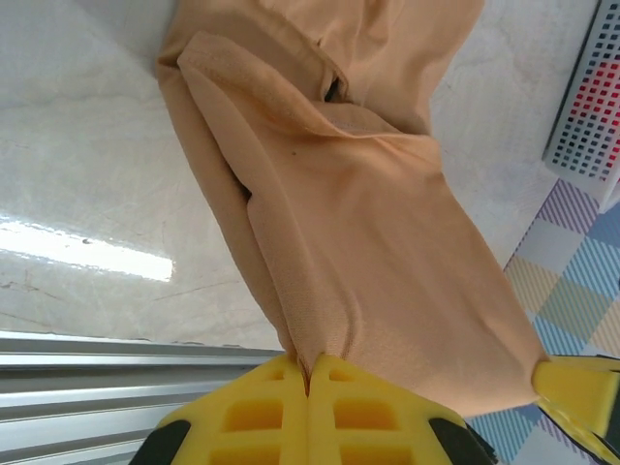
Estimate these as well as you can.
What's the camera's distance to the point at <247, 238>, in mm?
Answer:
Approx. 107 millimetres.
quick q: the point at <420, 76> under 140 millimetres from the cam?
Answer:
No.
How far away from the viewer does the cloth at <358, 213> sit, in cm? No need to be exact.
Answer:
Approx. 20 centimetres.
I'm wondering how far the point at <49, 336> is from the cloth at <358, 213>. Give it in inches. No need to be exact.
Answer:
Approx. 7 inches.
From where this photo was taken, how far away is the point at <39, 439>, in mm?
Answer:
Approx. 212 millimetres.
